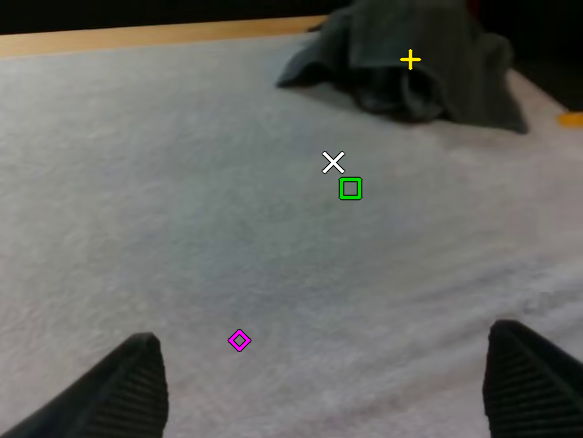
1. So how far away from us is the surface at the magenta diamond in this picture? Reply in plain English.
39.9 centimeters.
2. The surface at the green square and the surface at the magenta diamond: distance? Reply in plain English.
Looks like 21.5 centimeters.
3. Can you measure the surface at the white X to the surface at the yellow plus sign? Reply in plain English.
Somewhere around 14.5 centimeters.
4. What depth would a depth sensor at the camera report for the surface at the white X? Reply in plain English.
Roughly 57.8 centimeters.
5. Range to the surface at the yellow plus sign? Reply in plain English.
It's 60.6 centimeters away.
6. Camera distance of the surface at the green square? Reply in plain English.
Close to 55.0 centimeters.
